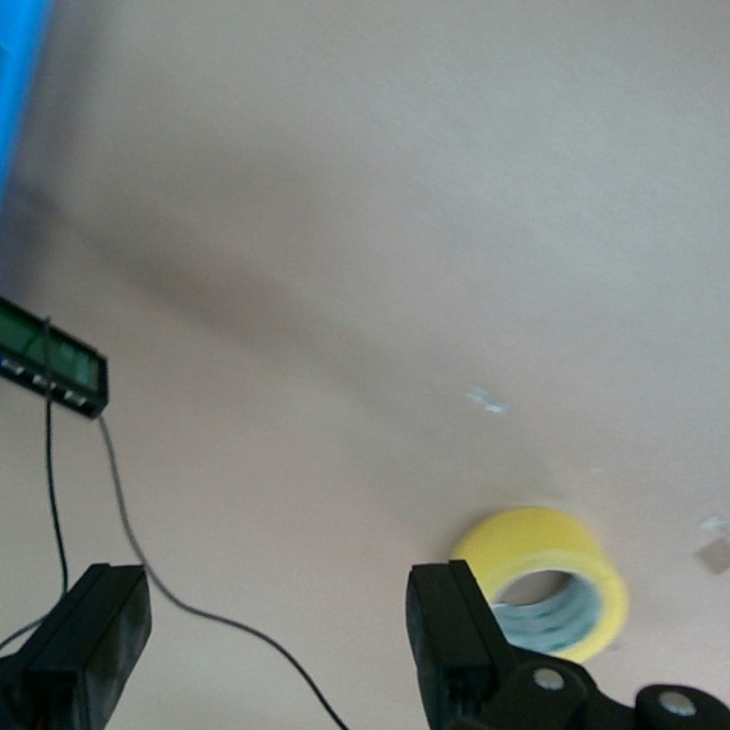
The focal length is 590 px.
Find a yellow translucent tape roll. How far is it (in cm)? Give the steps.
Position in the image: (577, 622)
Endpoints: (503, 513), (594, 655)
Apparent size = √((594 - 503)² + (655 - 513)²) = 169 px
True size ≈ 11.9 cm
Distance from the camera = focal length · true size / apparent size = 590 · 11.9 / 169 = 41.5 cm
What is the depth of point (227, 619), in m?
0.477
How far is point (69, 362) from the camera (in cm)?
28.9
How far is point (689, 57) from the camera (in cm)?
31.9
